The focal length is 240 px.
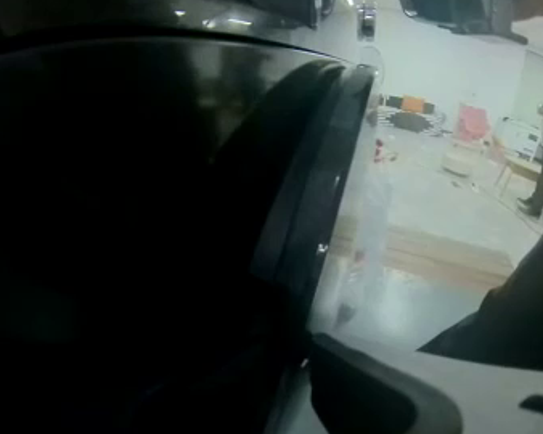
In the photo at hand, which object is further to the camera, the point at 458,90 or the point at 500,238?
the point at 458,90

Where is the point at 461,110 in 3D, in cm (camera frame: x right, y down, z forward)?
(439.2, -252.9, 440.4)

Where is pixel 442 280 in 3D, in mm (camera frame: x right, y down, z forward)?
(835, 315, 1001)

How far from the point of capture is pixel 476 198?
2075mm

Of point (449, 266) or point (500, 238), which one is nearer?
point (449, 266)

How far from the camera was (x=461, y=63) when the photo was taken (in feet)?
13.64

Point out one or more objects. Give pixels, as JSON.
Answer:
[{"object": "door", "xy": [301, 182]}]

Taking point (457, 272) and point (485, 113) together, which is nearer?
point (457, 272)

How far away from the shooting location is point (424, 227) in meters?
1.54

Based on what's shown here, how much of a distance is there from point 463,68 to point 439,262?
6.08 m

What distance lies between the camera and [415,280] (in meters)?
1.00

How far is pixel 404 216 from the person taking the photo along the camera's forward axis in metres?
1.69

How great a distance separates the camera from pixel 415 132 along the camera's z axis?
5.01 metres

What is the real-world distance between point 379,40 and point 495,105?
10.816ft

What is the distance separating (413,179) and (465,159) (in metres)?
1.57

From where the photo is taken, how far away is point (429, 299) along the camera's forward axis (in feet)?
2.92

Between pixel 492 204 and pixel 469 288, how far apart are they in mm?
1711

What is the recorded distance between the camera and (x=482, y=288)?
37.09 inches
